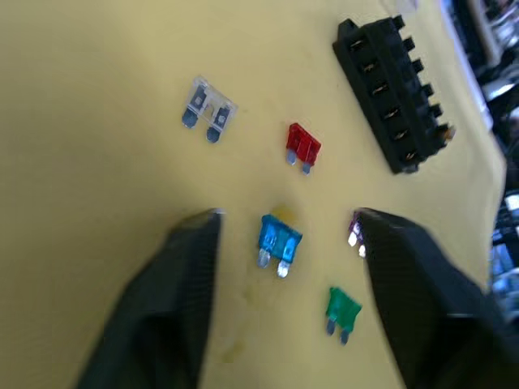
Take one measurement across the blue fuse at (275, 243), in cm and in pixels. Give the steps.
True span ≈ 1.5 cm
Edges: (268, 265), (283, 223)
Span in the image = √((283 − 268)² + (265 − 223)²) = 45 px
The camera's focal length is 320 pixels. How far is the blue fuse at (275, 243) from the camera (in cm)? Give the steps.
Distance from the camera = focal length × true span ÷ span in the image = 320 × 1.5 ÷ 45 = 10.7 cm
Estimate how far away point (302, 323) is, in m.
0.11
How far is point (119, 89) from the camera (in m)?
0.09
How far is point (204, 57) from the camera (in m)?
0.11
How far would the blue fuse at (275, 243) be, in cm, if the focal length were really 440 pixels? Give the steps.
Distance from the camera = focal length × true span ÷ span in the image = 440 × 1.5 ÷ 45 = 14.7 cm
